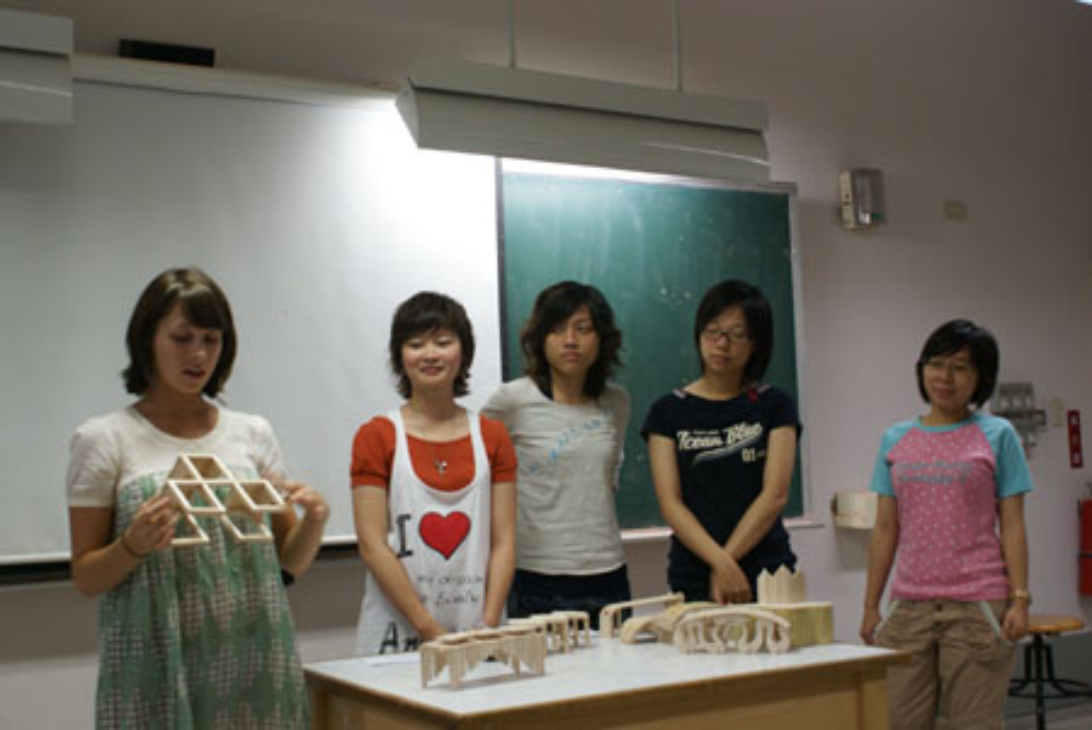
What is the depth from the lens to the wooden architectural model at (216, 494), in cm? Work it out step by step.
Edge pixels: (172, 501), (286, 501)
Real span across the line of sight ≈ 20.2 cm
Span in pixels = 286 - 172 = 114 px
Focal length ≈ 1360 px
Distance from the camera = focal length × real span / span in pixels = 1360 × 20.2 / 114 = 241.0 cm
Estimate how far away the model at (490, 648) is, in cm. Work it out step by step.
Edge pixels: (419, 664), (545, 646)
Real span across the line of sight ≈ 25.2 cm
Span in pixels = √((545 - 419)² + (664 - 646)²) = 127 px
Distance from the camera = focal length × real span / span in pixels = 1360 × 25.2 / 127 = 269.9 cm
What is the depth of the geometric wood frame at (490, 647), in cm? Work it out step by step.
Edge pixels: (419, 664), (546, 646)
Real span across the line of sight ≈ 25.4 cm
Span in pixels = √((546 - 419)² + (664 - 646)²) = 128 px
Distance from the camera = focal length × real span / span in pixels = 1360 × 25.4 / 128 = 269.9 cm
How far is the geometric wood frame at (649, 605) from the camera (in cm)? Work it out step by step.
Edge pixels: (599, 635), (680, 594)
Real span across the line of sight ≈ 22.8 cm
Span in pixels = √((680 - 599)² + (635 - 594)²) = 91 px
Distance from the camera = focal length × real span / span in pixels = 1360 × 22.8 / 91 = 340.7 cm
